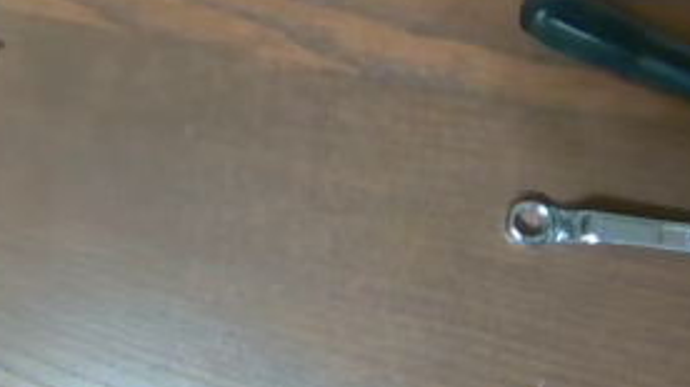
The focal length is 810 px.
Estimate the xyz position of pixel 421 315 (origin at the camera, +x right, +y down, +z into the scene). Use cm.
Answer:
(2.7, 4.6, 32.2)

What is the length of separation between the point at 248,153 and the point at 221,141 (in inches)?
0.51

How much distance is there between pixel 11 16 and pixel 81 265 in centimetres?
12.2

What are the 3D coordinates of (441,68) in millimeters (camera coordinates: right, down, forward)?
(36, -49, 335)

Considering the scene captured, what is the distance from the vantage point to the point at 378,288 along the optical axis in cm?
32.4

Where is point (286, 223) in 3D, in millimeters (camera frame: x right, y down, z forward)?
(-24, 12, 330)

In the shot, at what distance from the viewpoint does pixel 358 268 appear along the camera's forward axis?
1.069 ft

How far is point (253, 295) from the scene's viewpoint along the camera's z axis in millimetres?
326

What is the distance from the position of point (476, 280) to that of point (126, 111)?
0.157 meters

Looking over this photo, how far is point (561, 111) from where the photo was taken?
1.082 ft

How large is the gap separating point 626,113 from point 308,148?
117 millimetres

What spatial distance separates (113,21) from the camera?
346 millimetres

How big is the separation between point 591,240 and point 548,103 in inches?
2.10

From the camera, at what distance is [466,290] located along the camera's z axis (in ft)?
1.059

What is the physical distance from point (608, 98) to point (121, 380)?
218mm

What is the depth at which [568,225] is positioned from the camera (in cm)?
32.2

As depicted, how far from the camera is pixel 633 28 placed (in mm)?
317

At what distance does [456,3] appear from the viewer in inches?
13.30
